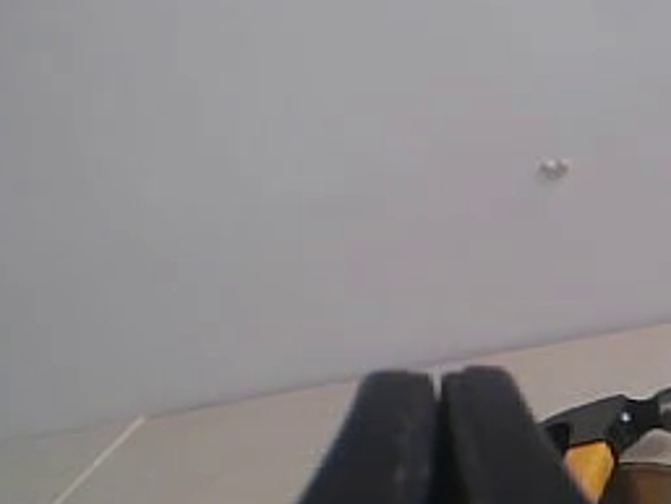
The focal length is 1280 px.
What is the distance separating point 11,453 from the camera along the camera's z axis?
4.244ft

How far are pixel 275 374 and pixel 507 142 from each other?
0.341 meters

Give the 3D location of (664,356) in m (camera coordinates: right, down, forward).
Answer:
(0.205, 0.065, 0.804)

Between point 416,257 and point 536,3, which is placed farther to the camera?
point 416,257

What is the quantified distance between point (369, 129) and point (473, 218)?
0.093 m

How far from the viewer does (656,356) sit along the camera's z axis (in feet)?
2.657

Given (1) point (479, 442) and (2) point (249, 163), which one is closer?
(1) point (479, 442)

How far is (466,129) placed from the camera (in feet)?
2.720

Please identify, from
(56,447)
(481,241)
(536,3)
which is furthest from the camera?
(56,447)

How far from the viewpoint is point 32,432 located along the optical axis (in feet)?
4.069

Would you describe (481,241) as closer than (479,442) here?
No

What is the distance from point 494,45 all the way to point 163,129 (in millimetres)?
284

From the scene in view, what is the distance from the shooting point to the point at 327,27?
831 mm

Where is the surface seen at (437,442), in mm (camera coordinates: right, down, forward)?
(8, 15, 103)

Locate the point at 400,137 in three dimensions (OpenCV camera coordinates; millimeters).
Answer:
(43, -77, 857)

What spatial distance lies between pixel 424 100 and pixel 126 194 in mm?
290

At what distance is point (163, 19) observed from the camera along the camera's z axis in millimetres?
890

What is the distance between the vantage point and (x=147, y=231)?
1.029 meters

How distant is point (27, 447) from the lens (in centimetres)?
128.8

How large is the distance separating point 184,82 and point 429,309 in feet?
0.790

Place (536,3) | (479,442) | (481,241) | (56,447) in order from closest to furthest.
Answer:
(479,442)
(536,3)
(481,241)
(56,447)

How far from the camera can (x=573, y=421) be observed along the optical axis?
72.7cm
